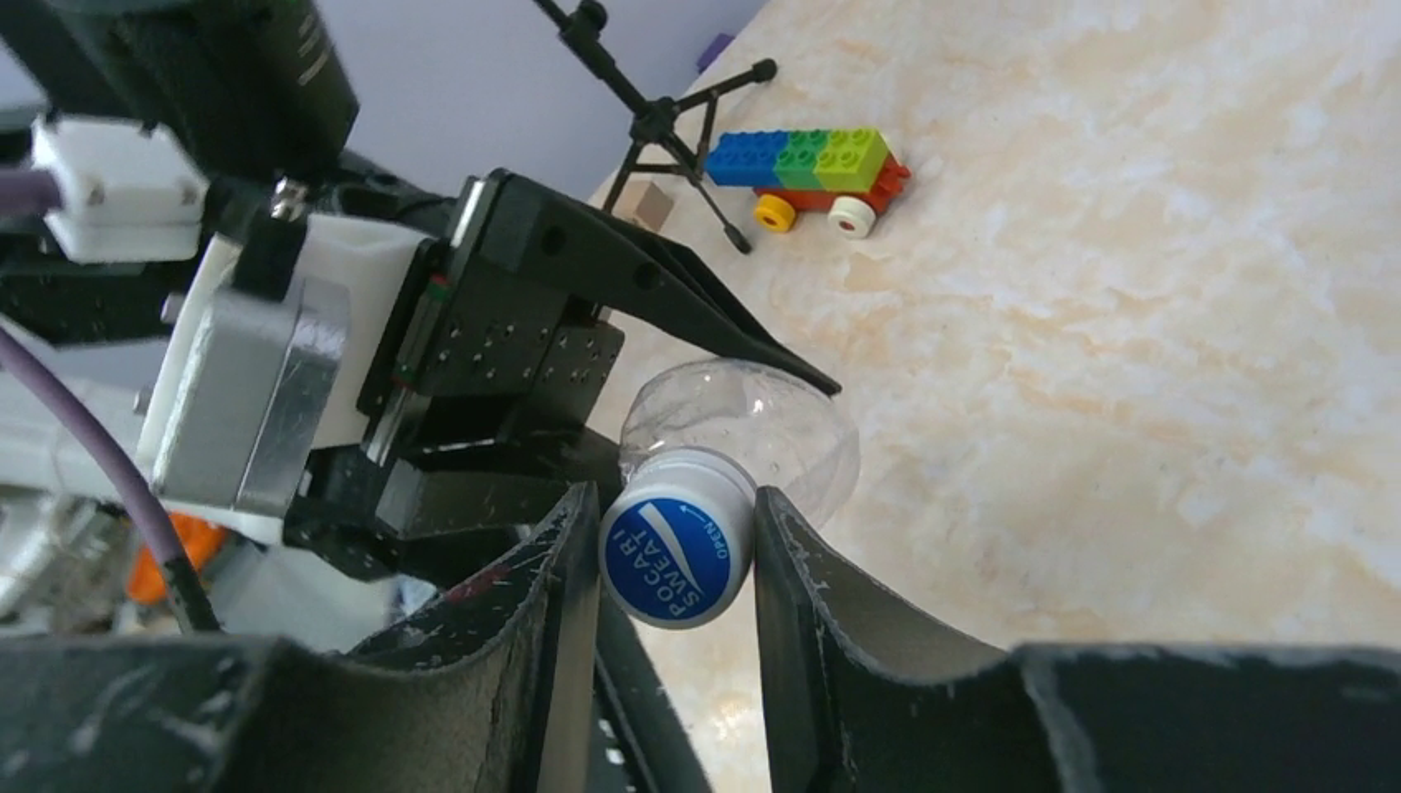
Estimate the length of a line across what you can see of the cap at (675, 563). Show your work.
Physical span: about 3.4 cm
Endpoints: (673, 628), (679, 450)
Apparent span = sqrt((679 - 673)^2 + (628 - 450)^2) = 178 px
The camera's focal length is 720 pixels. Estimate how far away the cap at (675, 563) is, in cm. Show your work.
Depth = focal length * physical span / apparent span = 720 * 3.4 / 178 = 13.8 cm
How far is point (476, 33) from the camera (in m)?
0.611
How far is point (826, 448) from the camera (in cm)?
20.3
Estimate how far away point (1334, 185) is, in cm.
30.3
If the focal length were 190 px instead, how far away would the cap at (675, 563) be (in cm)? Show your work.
Depth = focal length * physical span / apparent span = 190 * 3.4 / 178 = 3.6 cm
